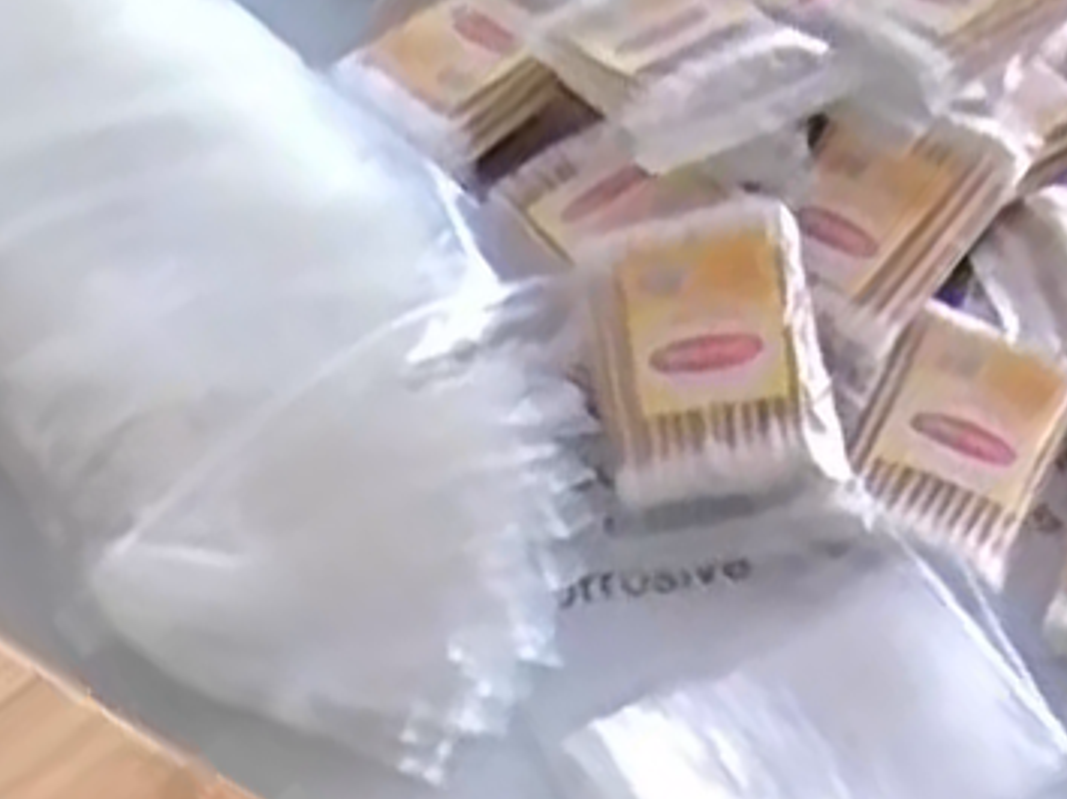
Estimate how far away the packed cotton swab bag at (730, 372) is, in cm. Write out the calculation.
Endpoints: (675, 215), (738, 496)
Real size ≈ 7.6 cm
Size in pixels = sqrt((738 - 675)^2 + (496 - 215)^2) = 288 px
Focal length ≈ 2150 px
Distance = focal length * real size / size in pixels = 2150 * 7.6 / 288 = 56.7 cm
